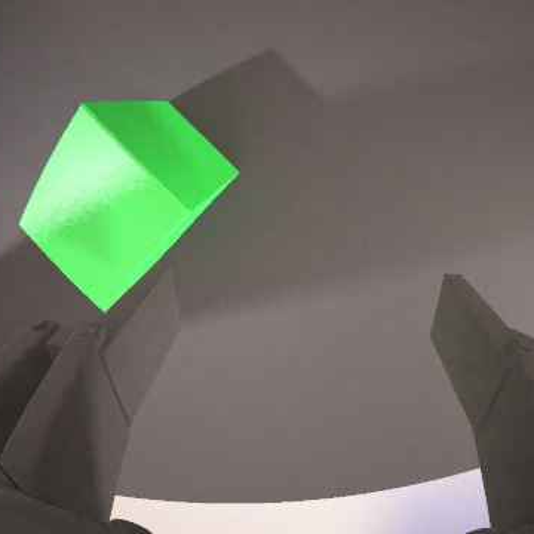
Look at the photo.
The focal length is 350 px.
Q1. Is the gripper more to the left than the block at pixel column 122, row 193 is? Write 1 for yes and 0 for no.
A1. 0

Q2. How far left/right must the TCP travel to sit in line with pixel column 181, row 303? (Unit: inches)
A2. Approximately 3 inches to the left.

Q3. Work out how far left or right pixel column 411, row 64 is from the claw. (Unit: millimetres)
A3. Best guess: 52 millimetres to the right.

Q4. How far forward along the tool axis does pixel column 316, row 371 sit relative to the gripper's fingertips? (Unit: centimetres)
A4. Looks like 9 centimetres.

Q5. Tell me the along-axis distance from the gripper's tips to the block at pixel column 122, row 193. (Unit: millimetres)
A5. Looks like 16 millimetres.

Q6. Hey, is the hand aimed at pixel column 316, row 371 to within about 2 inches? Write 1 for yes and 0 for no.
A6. 0

